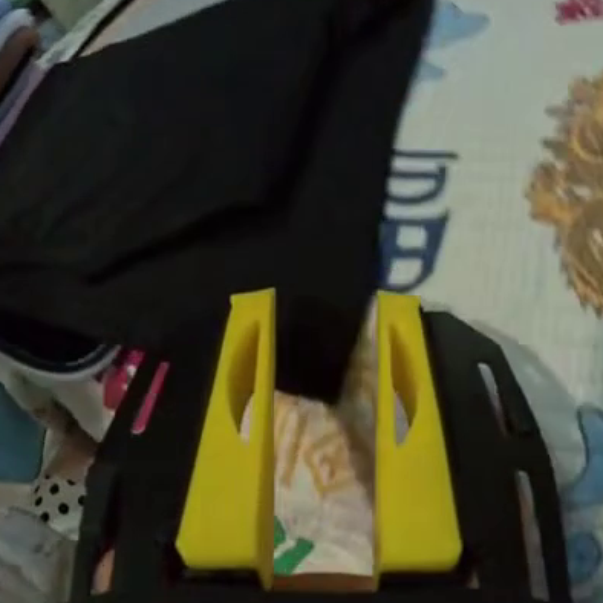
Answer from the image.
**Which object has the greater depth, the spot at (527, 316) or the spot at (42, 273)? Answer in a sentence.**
The farther one is the spot at (42, 273).

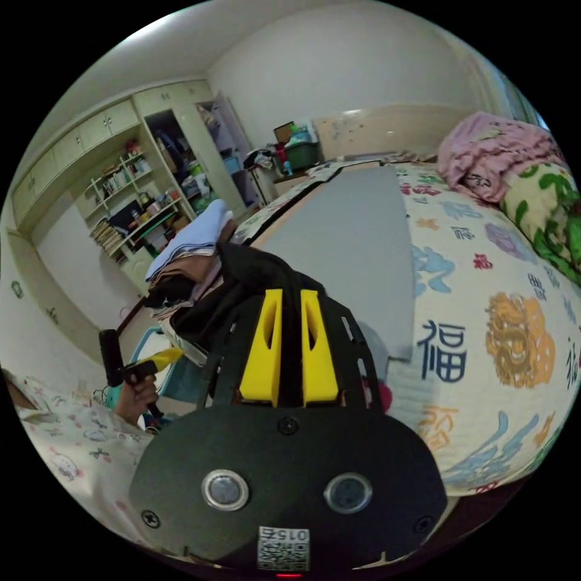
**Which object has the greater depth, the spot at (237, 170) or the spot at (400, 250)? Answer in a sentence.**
The farther one is the spot at (237, 170).

